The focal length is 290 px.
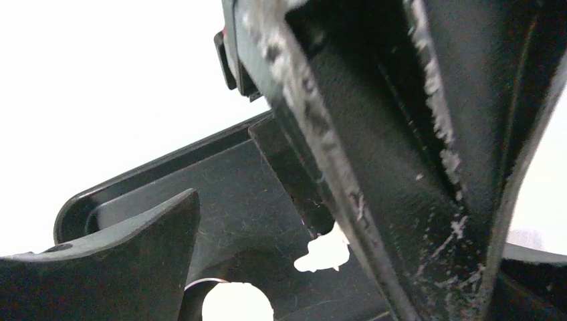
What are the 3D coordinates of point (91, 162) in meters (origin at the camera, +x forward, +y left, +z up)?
(0.283, 0.193, -0.001)

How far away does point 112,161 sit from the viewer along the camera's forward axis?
0.283m

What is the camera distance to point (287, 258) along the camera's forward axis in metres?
0.283

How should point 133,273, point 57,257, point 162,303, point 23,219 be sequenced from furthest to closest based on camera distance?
point 23,219
point 162,303
point 133,273
point 57,257

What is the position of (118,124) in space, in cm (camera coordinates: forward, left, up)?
(28.4, 16.7, 3.7)

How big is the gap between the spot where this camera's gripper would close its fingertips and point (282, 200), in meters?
0.137

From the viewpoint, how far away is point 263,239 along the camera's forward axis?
283 millimetres

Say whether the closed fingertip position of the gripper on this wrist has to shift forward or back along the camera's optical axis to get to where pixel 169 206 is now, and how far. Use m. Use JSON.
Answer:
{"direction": "back", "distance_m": 0.035}

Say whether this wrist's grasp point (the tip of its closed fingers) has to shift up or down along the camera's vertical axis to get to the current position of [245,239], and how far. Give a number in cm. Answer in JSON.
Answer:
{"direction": "down", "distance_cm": 5.9}

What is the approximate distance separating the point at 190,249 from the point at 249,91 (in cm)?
8.5

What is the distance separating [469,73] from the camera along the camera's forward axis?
50 mm

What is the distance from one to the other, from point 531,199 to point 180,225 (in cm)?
33.8

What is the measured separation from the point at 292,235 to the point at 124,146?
0.618 ft

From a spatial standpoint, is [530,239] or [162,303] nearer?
[162,303]

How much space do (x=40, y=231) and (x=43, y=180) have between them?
0.050m

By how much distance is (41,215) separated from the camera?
0.280 meters

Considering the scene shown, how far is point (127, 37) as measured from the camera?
0.286 meters

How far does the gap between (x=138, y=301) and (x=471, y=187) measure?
3.75 inches

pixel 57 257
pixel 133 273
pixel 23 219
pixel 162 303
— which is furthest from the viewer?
pixel 23 219

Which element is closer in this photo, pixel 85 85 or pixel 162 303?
pixel 162 303

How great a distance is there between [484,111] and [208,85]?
0.268 meters

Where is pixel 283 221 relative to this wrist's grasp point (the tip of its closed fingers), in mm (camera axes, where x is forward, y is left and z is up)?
(135, 2, -42)

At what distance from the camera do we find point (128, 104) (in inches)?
11.21

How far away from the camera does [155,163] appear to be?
25.9cm

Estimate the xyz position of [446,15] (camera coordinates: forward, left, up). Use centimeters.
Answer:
(4.5, -2.5, 2.3)

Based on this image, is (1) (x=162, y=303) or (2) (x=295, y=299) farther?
(2) (x=295, y=299)

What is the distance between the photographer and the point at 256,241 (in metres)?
0.283
